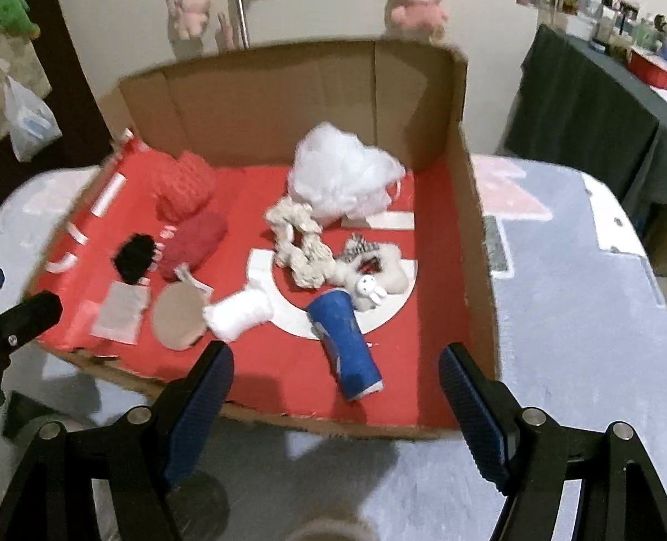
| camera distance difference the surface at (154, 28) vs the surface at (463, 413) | 81.0cm |
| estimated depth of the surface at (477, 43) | 86.6cm |
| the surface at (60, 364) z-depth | 23.0cm |
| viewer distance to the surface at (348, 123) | 30.1cm |
